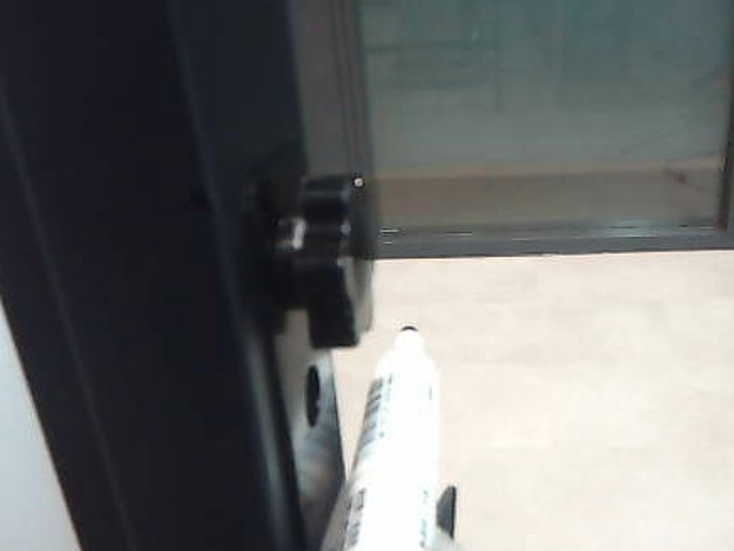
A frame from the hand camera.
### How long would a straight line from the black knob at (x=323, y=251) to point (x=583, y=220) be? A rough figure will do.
216 centimetres

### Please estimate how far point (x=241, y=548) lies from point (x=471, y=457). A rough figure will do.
136 centimetres

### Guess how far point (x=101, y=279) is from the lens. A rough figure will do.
8 centimetres

